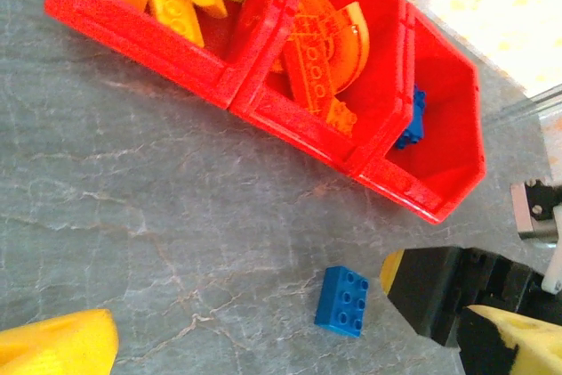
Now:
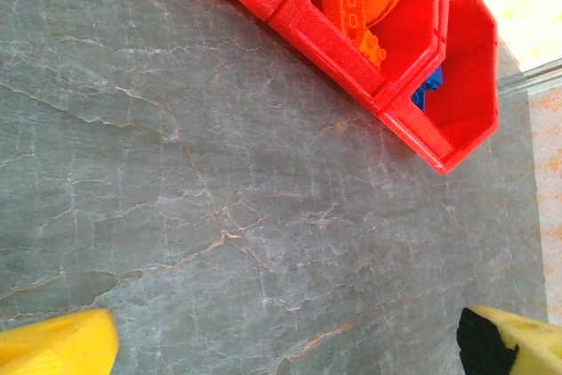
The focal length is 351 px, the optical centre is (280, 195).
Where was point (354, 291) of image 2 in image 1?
[344, 360]
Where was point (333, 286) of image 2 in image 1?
[319, 357]
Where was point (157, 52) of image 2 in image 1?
[124, 152]
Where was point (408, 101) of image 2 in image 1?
[383, 160]
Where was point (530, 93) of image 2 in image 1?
[542, 118]
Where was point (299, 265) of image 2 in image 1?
[279, 340]
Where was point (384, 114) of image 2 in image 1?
[360, 176]
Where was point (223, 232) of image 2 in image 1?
[194, 316]
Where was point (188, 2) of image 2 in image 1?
[153, 101]
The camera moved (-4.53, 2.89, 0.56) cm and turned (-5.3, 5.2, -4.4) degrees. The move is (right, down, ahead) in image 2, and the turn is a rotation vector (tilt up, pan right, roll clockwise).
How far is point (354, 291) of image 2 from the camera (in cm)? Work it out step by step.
Match in image 1: (344, 360)
Lens distortion: small
Corrected for the turn = (344, 360) rotated by (5.3, -5.2, 4.4) degrees = (299, 323)
Shift in x = 299 - 354 = -55 px
Pixels from centre = 299 - 280 = 19 px
Depth = (focal length * move right - pixels from centre * move ahead) / shift = (351 * (-4.53) - 19 * 0.56) / (-55) = (-1590.03 - 10.64) / (-55) = -1600.67 / (-55) = 29.1 cm
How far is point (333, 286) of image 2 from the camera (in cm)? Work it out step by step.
Match in image 1: (319, 357)
Lens distortion: small
Corrected for the turn = (319, 357) rotated by (5.3, -5.2, 4.4) degrees = (275, 320)
Shift in x = 275 - 333 = -58 px
Pixels from centre = 275 - 280 = -5 px
Depth = (focal length * move right - pixels from centre * move ahead) / shift = (351 * (-4.53) - (-5) * 0.56) / (-58) = (-1590.03 - (-2.8)) / (-58) = -1587.23 / (-58) = 27.4 cm
